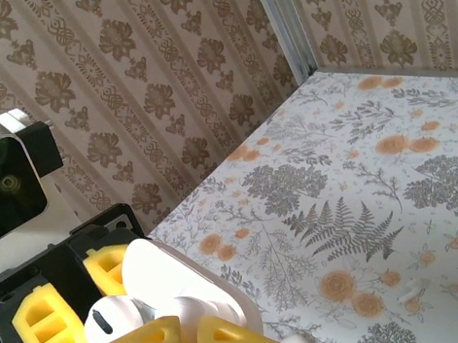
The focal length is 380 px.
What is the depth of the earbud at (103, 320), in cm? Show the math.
True size ≈ 1.9 cm
Edges: (84, 330), (136, 305)
Size in pixels = sqrt((136 - 84)^2 + (330 - 305)^2) = 58 px
Distance from the camera = focal length * true size / size in pixels = 380 * 1.9 / 58 = 12.4 cm
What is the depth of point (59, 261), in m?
0.178
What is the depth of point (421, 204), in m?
0.456
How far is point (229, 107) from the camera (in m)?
0.816
